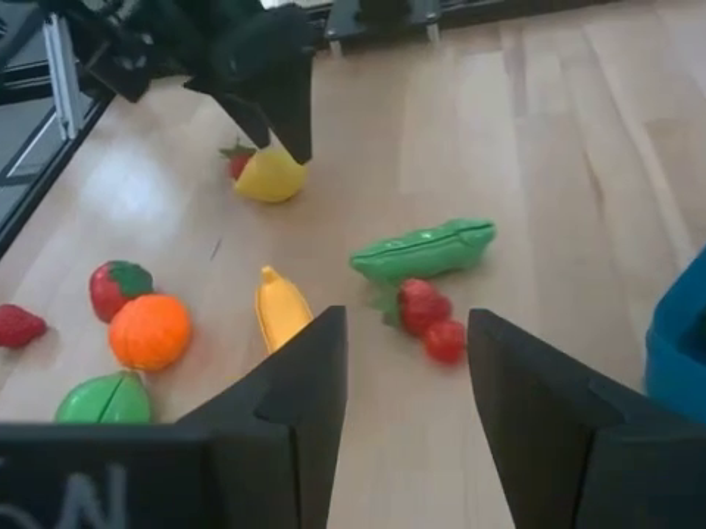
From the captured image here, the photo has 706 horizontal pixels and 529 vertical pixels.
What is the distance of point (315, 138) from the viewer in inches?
17.79

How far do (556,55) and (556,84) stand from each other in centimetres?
4.6

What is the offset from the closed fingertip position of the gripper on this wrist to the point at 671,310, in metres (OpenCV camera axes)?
(0.131, 0.003, 0.102)

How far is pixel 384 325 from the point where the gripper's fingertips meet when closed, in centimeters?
20.1

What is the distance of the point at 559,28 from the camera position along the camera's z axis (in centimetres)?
46.5

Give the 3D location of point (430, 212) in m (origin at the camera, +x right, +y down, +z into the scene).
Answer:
(0.058, -0.039, 0.359)

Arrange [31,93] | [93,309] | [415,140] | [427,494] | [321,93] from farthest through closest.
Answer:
[31,93] > [321,93] > [415,140] > [93,309] > [427,494]

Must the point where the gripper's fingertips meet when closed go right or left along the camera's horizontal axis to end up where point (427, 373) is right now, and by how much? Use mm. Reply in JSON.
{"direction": "right", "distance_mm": 31}

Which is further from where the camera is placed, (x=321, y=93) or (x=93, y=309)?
(x=321, y=93)

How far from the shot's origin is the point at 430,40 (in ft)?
1.668

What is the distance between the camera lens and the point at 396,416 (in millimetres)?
271

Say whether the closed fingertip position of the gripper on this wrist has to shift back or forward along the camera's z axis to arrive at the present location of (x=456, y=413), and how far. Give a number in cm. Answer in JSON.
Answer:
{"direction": "forward", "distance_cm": 15.5}

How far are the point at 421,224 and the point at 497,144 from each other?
0.330 ft

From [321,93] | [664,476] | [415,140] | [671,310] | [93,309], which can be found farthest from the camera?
[321,93]

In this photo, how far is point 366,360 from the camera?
29.7cm

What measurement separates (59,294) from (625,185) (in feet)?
1.476

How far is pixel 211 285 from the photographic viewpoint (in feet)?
1.207

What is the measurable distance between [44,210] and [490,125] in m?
0.444

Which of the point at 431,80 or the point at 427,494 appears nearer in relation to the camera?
the point at 427,494

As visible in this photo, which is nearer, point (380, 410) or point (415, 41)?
point (380, 410)

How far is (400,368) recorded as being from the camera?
0.945 feet

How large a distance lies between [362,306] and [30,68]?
0.663 metres

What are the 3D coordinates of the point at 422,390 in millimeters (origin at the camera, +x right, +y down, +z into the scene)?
(40, 73, 277)

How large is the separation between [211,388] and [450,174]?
0.237 m

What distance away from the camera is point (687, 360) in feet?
0.609

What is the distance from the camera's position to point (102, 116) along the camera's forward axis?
0.591 meters

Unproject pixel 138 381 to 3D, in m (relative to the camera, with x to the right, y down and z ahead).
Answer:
(-0.133, 0.073, 0.299)
